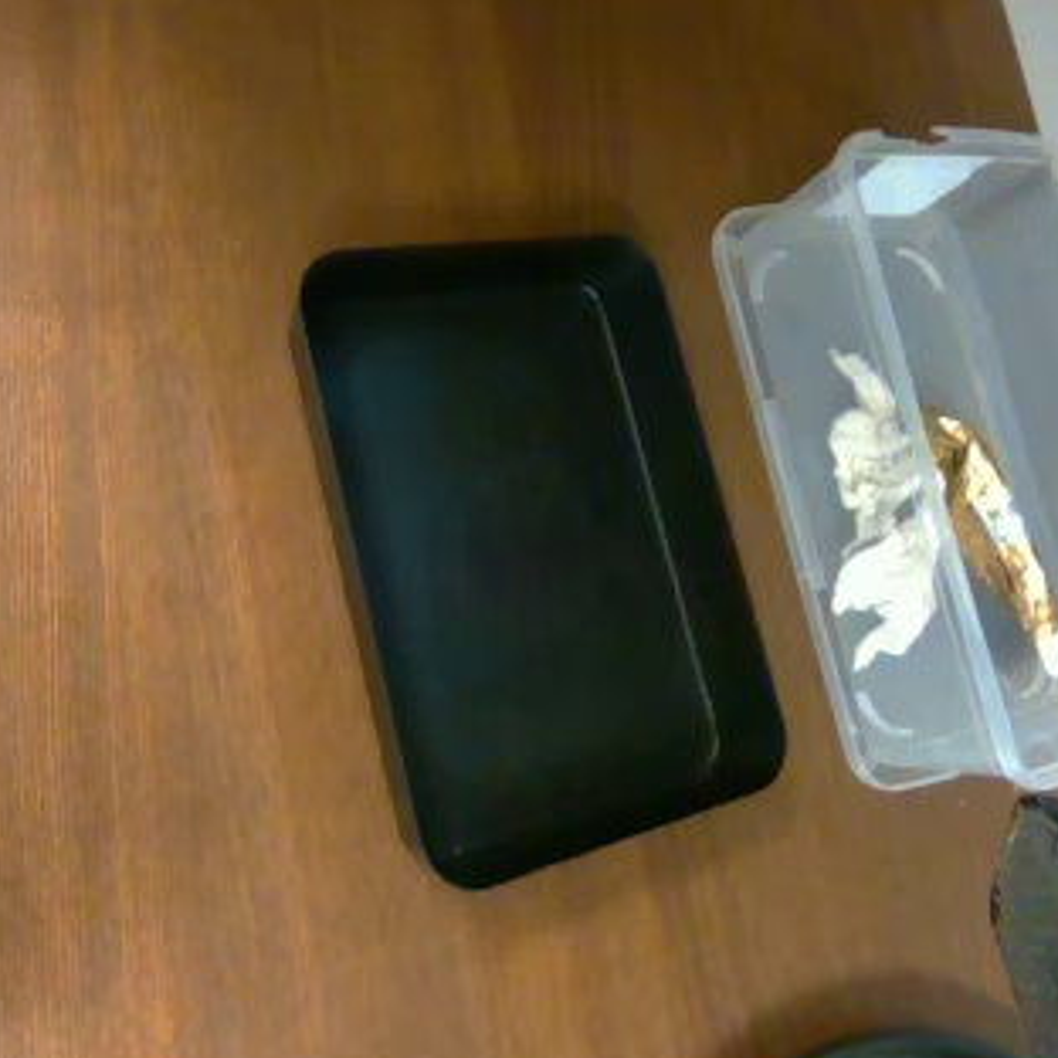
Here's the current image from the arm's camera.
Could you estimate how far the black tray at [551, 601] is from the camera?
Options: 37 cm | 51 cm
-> 51 cm
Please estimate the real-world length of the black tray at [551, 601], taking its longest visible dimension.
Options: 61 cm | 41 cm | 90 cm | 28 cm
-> 28 cm
